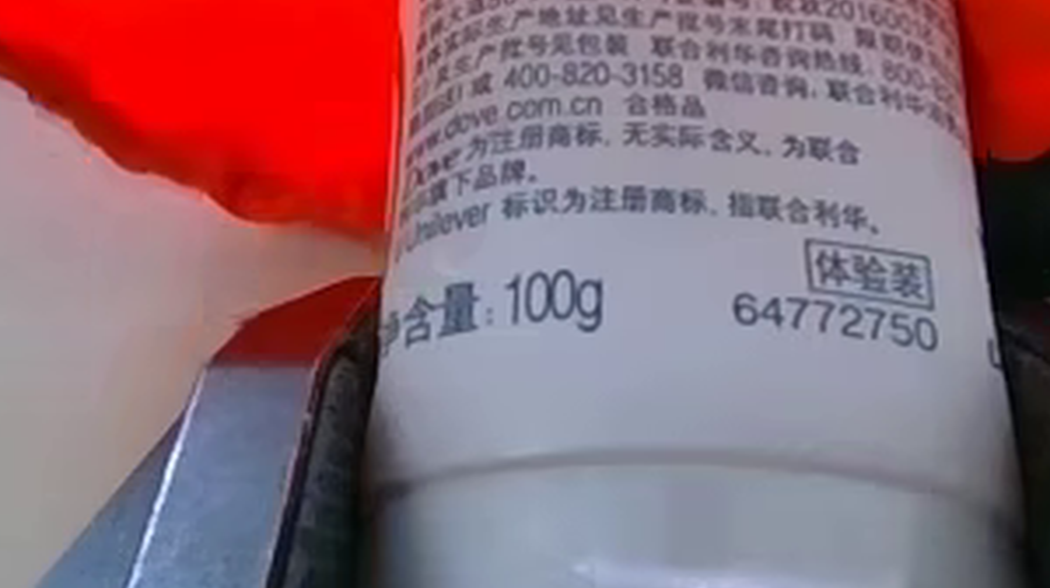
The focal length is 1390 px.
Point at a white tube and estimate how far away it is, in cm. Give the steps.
Pixel: (680, 236)
Opposite edges: (386, 277), (987, 302)
Span in pixels = √((987 - 386)² + (302 - 277)²) = 602 px
Actual span ≈ 3.6 cm
Distance = focal length × actual span / span in pixels = 1390 × 3.6 / 602 = 8.3 cm
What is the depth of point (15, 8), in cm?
12.5
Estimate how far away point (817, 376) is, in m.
0.072
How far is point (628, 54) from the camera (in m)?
0.082
